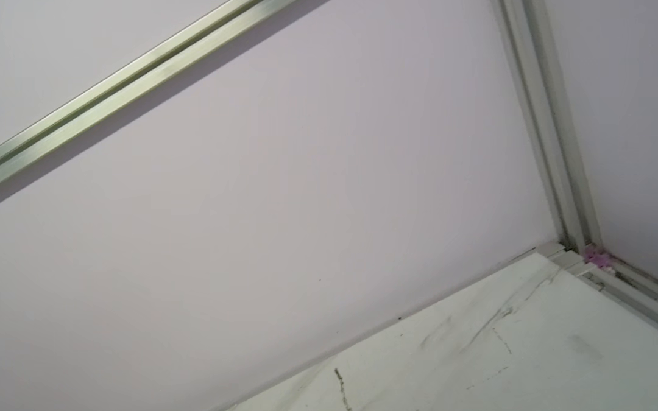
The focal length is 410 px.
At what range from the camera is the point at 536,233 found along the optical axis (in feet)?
1.864

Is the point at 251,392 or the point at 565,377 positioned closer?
the point at 565,377

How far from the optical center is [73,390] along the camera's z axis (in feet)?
1.613

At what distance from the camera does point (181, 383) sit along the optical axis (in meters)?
0.523

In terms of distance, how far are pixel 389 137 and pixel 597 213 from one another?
10.07 inches

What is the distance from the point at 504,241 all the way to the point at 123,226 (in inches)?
18.45

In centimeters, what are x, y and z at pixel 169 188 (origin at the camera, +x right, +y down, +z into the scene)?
(-18.3, -1.8, 44.4)

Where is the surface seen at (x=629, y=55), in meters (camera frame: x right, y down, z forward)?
(0.245, -0.117, 0.394)

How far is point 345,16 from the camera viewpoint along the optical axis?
43.4 centimetres

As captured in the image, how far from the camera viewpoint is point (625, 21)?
38.1cm

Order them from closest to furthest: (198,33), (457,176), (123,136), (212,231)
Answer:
(198,33) < (123,136) < (212,231) < (457,176)

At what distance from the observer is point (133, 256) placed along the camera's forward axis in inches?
17.99

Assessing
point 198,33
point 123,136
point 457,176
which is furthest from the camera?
point 457,176

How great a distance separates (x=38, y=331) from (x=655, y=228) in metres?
0.693

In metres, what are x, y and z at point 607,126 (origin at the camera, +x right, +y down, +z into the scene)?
(0.265, -0.071, 0.456)

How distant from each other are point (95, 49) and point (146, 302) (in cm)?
27.8

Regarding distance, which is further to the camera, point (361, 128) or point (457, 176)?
point (457, 176)

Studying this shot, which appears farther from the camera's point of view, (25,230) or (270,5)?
(25,230)

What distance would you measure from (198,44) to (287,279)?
275 mm

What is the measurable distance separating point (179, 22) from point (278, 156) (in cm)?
16.5

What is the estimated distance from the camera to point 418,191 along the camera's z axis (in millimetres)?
514

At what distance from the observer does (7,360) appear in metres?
0.460

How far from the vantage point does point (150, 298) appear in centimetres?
47.7
